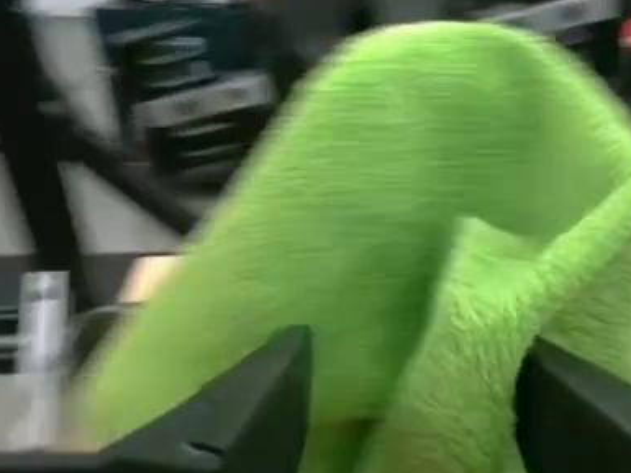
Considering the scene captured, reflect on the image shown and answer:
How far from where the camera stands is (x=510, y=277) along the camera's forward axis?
93 millimetres

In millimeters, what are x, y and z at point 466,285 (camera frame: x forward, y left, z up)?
(92, -27, -9)

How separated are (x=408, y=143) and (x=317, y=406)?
0.057m

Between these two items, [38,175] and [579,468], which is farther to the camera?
[38,175]

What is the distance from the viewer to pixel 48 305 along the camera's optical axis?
16.57 inches

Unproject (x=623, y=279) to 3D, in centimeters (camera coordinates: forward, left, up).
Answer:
(9.4, -5.8, -0.8)

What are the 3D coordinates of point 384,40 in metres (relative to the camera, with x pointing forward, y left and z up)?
(0.110, -0.014, 0.040)

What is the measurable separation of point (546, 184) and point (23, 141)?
0.362 metres

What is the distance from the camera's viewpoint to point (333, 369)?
107 millimetres

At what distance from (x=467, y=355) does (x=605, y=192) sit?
43 mm

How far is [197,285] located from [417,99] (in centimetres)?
6.0

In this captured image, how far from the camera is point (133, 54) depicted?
2189 mm

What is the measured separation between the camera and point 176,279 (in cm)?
11.9

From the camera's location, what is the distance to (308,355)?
97 mm

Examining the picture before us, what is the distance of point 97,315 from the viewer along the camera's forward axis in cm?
44.5

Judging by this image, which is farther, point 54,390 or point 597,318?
point 54,390

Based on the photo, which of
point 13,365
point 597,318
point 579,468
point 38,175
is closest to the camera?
point 579,468

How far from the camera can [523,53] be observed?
103 mm

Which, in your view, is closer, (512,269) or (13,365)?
(512,269)

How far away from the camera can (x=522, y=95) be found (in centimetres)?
10.4

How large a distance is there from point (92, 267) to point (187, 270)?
0.358 m

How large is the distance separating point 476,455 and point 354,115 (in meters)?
0.068

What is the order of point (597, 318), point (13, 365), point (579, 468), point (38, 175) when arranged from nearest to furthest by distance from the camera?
1. point (579, 468)
2. point (597, 318)
3. point (38, 175)
4. point (13, 365)
